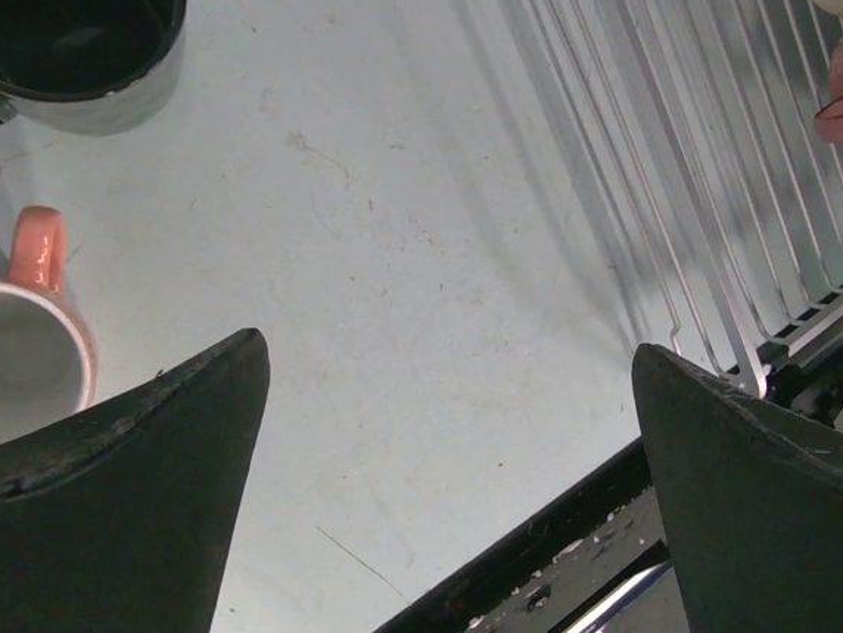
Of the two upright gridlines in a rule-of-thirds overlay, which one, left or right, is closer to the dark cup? left
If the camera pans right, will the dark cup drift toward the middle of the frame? no
